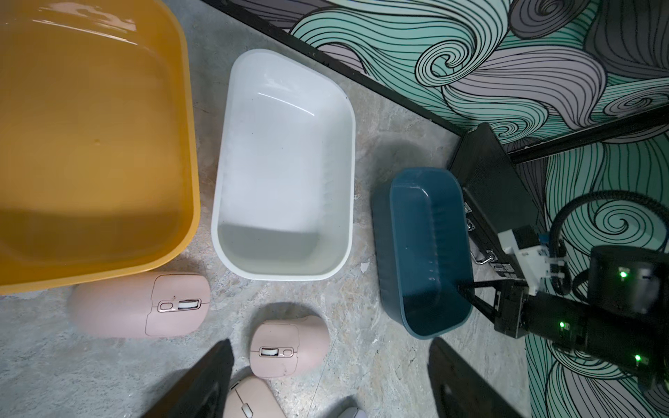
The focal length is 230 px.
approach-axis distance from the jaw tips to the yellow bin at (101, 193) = 150 millimeters
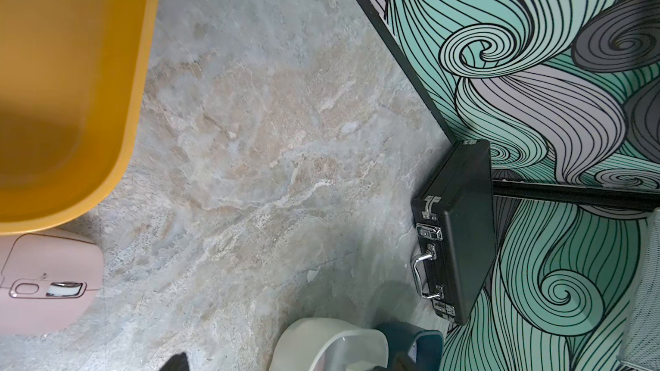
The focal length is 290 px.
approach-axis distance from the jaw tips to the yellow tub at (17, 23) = 125 millimeters
